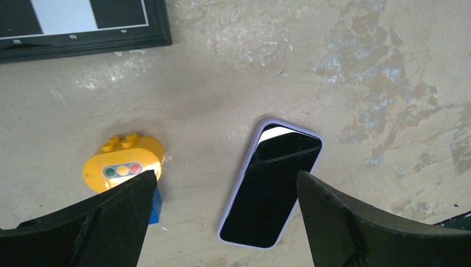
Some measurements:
- how far is the hand from the phone case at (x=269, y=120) at the finger tips
- 10.4 centimetres
